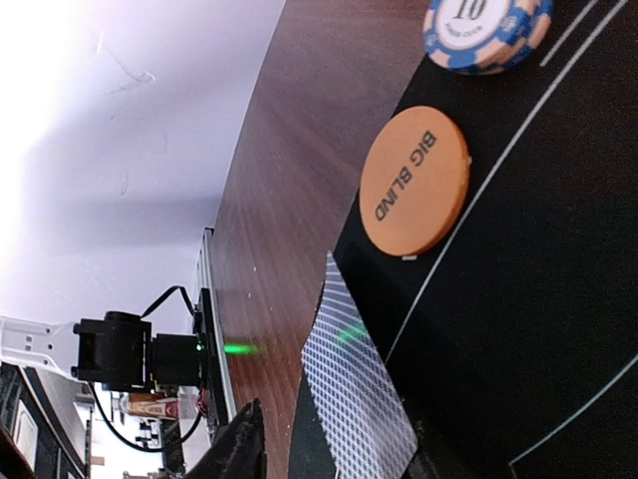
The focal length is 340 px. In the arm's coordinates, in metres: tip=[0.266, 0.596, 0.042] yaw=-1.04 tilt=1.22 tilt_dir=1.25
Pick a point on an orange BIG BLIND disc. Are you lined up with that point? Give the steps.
Orange BIG BLIND disc: pixel (415, 179)
Spot straight below the gripper: (368, 413)
Offset right in the image ≈ 0.030 m
Offset up in the image ≈ 0.069 m
Image right, in the arm's axes = (cos(yaw), sin(yaw)) = (cos(-1.04), sin(-1.04)) = (0.506, -0.862)
Image up, in the arm's axes = (-sin(yaw), cos(yaw)) = (0.862, 0.506)
Move = offset right · image right + offset up · image up = 0.030 · (0.506, -0.862) + 0.069 · (0.862, 0.506) = (0.075, 0.009) m
New position = tip + move = (0.266, 0.596) + (0.075, 0.009) = (0.341, 0.605) m
Length of the move = √(0.075² + 0.009²) = 0.076 m
Lined up (within 0.02 m)? 0.076 ≥ 0.02, so no
